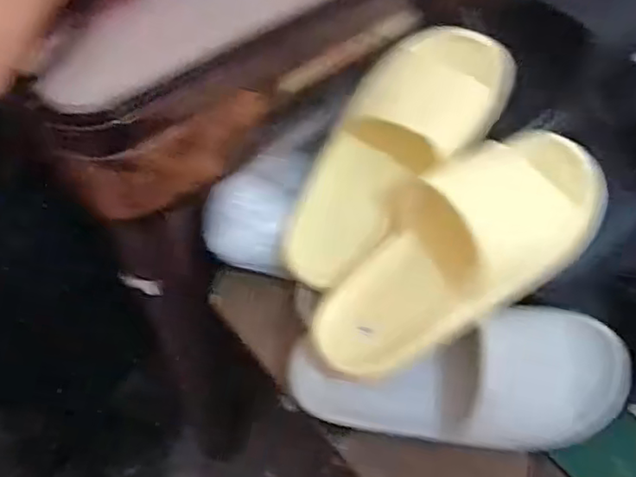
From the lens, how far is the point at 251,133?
0.48m

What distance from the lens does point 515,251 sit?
445 millimetres

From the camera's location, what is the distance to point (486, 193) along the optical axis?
45.0 cm

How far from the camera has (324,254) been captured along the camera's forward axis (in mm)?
511

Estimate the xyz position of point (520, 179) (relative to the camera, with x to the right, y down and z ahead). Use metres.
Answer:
(0.148, -0.043, 0.452)

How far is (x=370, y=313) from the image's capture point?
484 mm

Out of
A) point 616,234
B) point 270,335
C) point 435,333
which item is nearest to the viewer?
point 435,333

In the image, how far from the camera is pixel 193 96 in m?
0.42

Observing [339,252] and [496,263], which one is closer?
[496,263]

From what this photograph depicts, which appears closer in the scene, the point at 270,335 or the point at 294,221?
the point at 294,221

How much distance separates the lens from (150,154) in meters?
0.42

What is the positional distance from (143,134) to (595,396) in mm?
393

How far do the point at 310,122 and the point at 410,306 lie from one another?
176 millimetres

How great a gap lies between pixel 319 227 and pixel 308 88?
0.381 ft

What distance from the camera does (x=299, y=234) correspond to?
0.52 meters

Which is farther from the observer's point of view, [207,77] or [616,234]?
[616,234]

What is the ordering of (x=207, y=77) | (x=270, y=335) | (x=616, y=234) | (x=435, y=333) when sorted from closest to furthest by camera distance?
1. (x=207, y=77)
2. (x=435, y=333)
3. (x=616, y=234)
4. (x=270, y=335)

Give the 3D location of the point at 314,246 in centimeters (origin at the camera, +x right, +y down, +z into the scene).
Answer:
(-0.4, 0.7, 51.5)

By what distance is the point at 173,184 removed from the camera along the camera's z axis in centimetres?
44.7

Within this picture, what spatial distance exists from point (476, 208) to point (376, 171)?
9.4 centimetres

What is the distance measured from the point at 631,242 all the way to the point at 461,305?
0.17 m

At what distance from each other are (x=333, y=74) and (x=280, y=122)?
0.201ft

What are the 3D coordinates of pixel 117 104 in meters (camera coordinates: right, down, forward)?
(-0.131, -0.087, 0.386)
